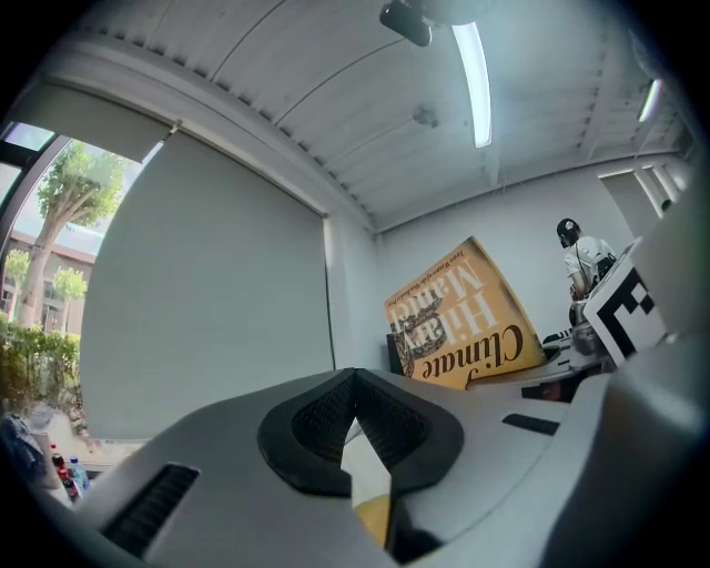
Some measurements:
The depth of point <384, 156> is one hundred sixty-three centimetres.
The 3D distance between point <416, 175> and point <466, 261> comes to two hundred thirty-three centimetres.
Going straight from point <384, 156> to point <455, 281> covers two hundred six centimetres.
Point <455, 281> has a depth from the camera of nineteen centimetres.
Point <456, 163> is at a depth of one hundred seventy-one centimetres.
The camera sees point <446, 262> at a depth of twenty-one centimetres.
